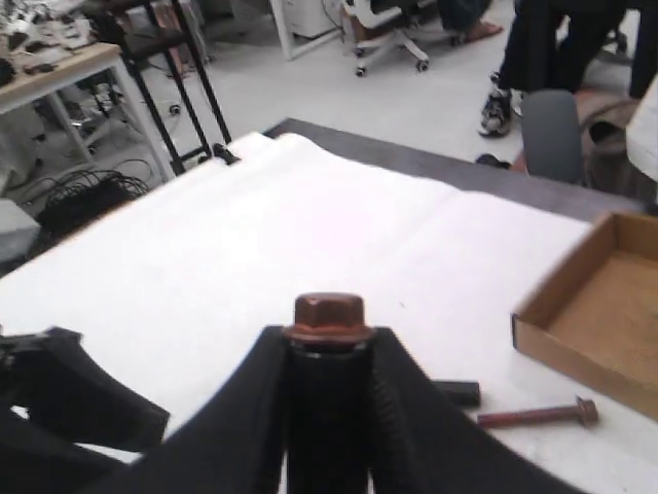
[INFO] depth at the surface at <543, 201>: 53 centimeters
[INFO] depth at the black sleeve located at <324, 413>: 10 centimeters
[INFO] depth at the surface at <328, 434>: 10 centimeters
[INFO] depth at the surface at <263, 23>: 432 centimeters
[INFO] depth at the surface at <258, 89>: 314 centimeters
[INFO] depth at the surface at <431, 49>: 302 centimeters
